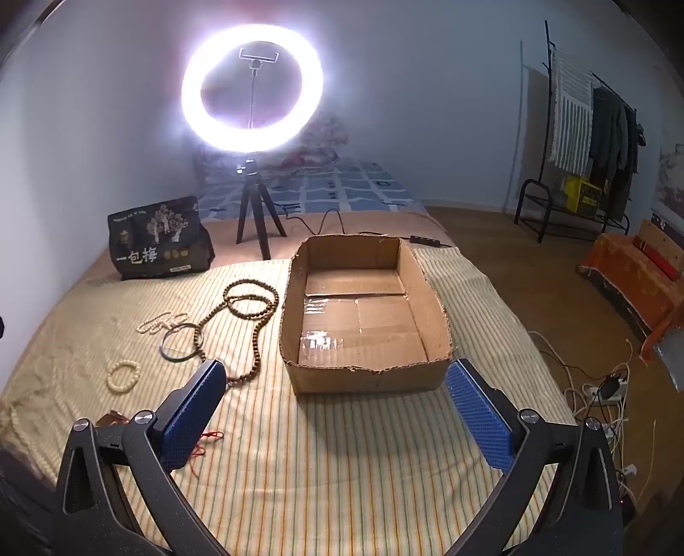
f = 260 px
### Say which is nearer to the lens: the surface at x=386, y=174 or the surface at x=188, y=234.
surface at x=188, y=234

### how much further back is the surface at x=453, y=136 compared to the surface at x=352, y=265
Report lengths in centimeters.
104.3

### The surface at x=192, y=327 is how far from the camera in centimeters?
34.2

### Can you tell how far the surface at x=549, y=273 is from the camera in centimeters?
107.1

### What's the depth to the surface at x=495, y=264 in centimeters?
115.1

